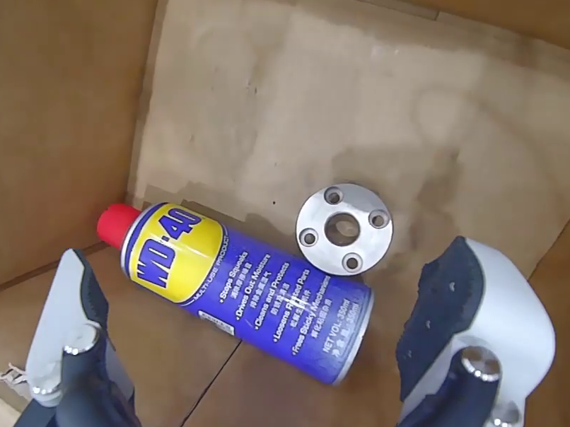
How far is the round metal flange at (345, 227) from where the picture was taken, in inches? about 8.0 in
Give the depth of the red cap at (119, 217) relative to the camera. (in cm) about 23.7 cm
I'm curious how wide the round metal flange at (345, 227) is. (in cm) about 5.5 cm
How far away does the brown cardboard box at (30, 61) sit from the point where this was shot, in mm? about 168 mm
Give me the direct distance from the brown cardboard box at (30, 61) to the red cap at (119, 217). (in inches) about 4.1 in
